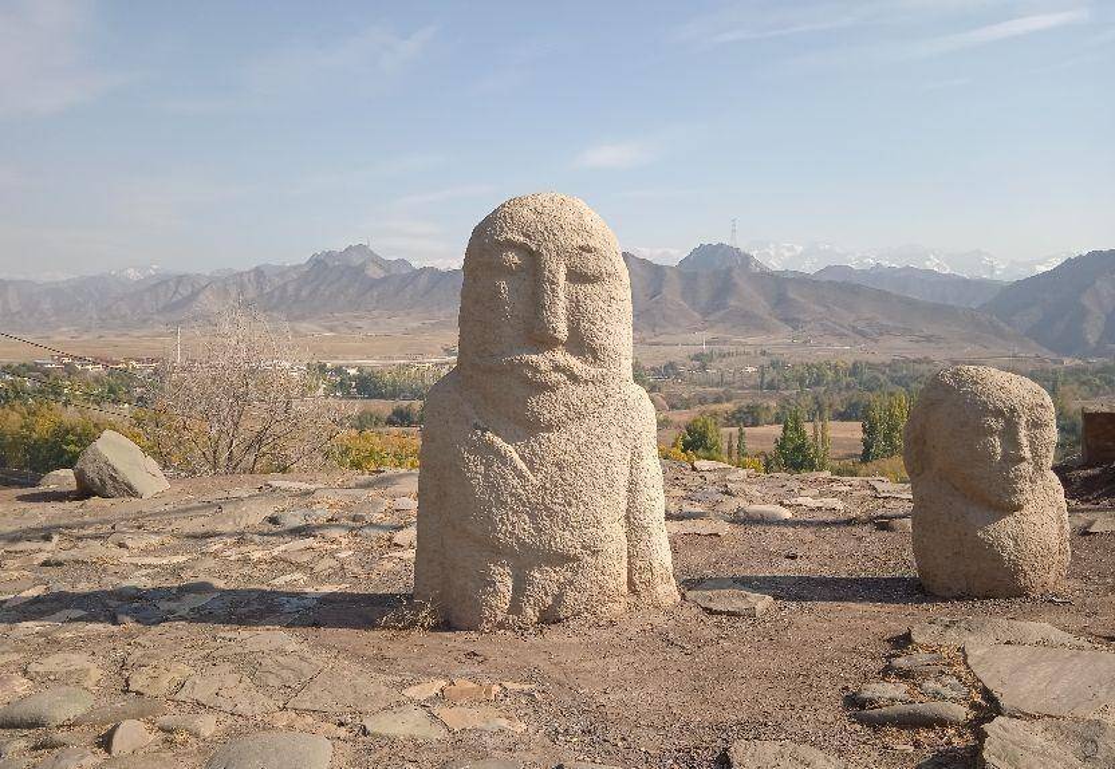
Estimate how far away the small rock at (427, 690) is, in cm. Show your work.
Edges: (404, 695), (448, 683)
True size ≈ 24.7 cm
Size in pixels = √((448 - 404)² + (695 - 683)²) = 46 px
Focal length ≈ 870 px
Depth = focal length × true size / size in pixels = 870 × 24.7 / 46 = 467.2 cm
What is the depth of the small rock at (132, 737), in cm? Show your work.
Edges: (108, 737), (153, 737)
True size ≈ 20.6 cm
Size in pixels = 153 - 108 = 45 px
Depth = focal length × true size / size in pixels = 870 × 20.6 / 45 = 398.3 cm
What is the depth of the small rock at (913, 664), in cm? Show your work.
Edges: (886, 666), (946, 666)
True size ≈ 34.2 cm
Size in pixels = 946 - 886 = 60 px
Depth = focal length × true size / size in pixels = 870 × 34.2 / 60 = 495.9 cm
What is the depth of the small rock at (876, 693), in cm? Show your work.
Edges: (850, 698), (907, 689)
True size ≈ 30.2 cm
Size in pixels = √((907 - 850)² + (698 - 689)²) = 58 px
Depth = focal length × true size / size in pixels = 870 × 30.2 / 58 = 453.0 cm
